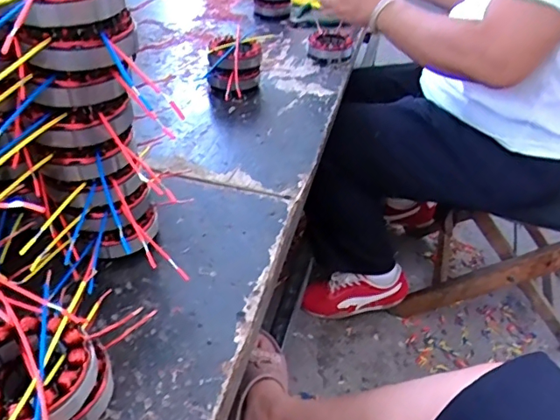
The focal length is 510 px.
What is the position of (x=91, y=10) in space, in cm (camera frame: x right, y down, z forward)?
(-13.3, -14.1, 36.3)

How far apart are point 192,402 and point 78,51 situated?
278 mm

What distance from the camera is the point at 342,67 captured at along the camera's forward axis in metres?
0.910

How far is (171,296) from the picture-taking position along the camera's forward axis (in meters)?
0.477

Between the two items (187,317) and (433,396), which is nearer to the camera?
(187,317)

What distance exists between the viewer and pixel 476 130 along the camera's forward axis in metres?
0.867

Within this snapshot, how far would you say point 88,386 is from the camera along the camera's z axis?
1.138 feet

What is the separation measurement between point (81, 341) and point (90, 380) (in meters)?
0.027

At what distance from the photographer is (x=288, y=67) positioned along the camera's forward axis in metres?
0.908

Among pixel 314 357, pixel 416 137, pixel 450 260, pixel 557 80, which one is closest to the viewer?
pixel 557 80

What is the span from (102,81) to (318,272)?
35.43 inches

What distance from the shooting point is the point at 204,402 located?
0.392 meters

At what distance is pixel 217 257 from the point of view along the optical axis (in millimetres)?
520

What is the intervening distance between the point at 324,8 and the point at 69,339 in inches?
30.83

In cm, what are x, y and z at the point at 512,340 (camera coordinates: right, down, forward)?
(51.2, 28.9, 111.5)

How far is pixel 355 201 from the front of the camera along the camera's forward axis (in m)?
0.997

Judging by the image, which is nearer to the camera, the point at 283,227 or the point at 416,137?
the point at 283,227

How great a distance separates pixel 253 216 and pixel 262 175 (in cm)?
8.3

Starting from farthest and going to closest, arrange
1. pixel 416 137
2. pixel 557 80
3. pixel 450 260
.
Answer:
pixel 450 260
pixel 416 137
pixel 557 80

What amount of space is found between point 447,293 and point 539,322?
0.809 ft

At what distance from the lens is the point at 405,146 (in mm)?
881

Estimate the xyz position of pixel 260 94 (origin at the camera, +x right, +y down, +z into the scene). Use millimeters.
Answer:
(-32, -190, 835)

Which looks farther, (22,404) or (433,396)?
(433,396)
